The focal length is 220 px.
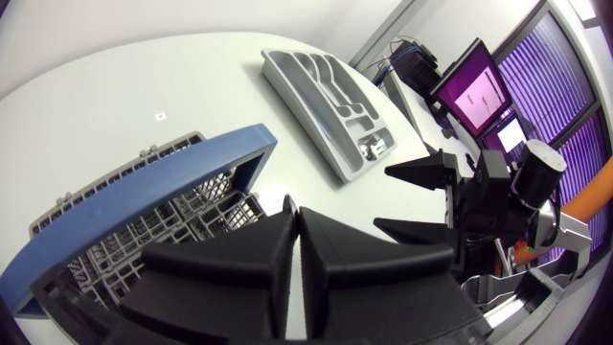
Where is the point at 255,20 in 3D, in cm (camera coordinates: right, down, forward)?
(-13.7, -43.8, 59.5)

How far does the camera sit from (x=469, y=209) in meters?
0.160

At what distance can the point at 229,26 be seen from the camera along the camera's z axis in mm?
552

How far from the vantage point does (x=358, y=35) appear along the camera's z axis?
1.063m

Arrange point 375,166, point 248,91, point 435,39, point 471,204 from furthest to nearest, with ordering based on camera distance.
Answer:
point 435,39 → point 375,166 → point 248,91 → point 471,204

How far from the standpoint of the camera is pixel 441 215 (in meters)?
0.582

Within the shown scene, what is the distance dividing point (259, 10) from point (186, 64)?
1.072 feet

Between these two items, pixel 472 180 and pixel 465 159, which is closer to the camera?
pixel 472 180

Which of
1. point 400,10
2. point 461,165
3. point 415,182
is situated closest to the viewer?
point 415,182

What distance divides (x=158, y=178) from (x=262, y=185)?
276mm

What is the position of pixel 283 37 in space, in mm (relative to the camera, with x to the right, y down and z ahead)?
(-48, -420, 688)

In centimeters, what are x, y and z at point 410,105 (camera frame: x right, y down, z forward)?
(56.4, -25.2, 96.2)

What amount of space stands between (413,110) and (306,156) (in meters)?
0.790

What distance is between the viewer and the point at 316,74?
55.6 cm

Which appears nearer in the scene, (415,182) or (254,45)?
(415,182)

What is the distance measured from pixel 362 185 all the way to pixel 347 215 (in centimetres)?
9.6

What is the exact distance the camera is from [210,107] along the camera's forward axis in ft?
1.235

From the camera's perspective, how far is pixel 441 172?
224 mm

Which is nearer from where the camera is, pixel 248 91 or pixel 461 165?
pixel 248 91

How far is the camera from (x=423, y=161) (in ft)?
0.764

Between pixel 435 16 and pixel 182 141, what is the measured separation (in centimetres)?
222.5

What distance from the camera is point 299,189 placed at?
1.236 feet

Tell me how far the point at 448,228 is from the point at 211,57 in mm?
550
